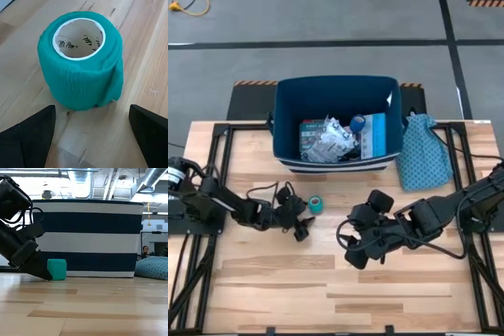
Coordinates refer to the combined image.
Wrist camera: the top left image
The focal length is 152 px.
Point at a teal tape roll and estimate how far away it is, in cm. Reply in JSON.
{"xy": [81, 60], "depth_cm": 7.2}
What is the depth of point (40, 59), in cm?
7.8
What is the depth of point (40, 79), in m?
0.13
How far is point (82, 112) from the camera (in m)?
0.12
